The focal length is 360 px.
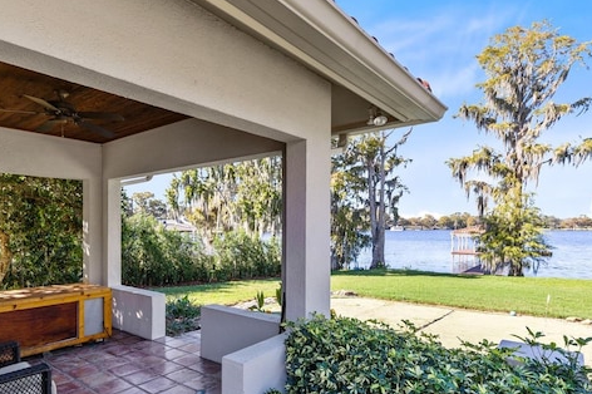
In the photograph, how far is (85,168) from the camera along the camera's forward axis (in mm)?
6081

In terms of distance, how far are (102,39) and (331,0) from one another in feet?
5.00

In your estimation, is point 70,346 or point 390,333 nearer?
point 390,333

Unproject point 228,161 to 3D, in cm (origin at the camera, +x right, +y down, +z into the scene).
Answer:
(-92, -47, 487)

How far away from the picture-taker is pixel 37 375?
2636 mm

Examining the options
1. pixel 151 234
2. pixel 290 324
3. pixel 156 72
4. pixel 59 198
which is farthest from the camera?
pixel 151 234

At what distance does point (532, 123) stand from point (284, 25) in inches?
747

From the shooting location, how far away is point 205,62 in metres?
2.60

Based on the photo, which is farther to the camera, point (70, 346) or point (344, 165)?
point (344, 165)

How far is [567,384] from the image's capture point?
2449 millimetres

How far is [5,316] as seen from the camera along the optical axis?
4.26m

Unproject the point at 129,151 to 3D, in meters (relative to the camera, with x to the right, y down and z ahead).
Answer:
(-2.77, -0.75, 5.85)

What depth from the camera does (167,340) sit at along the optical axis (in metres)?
5.42

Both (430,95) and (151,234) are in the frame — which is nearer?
(430,95)

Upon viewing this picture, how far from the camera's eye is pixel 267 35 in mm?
2773

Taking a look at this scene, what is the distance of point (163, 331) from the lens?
5.59 m

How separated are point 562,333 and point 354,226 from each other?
11497 mm

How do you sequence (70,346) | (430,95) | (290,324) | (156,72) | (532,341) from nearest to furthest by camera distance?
(156,72) < (532,341) < (290,324) < (430,95) < (70,346)

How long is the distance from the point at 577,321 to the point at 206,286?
9607 mm

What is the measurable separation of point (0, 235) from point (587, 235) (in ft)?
183

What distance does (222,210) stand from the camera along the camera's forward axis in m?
17.4

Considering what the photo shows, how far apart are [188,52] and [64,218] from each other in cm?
575

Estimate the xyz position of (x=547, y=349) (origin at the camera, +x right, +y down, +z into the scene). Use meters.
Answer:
(1.84, 1.13, 2.77)
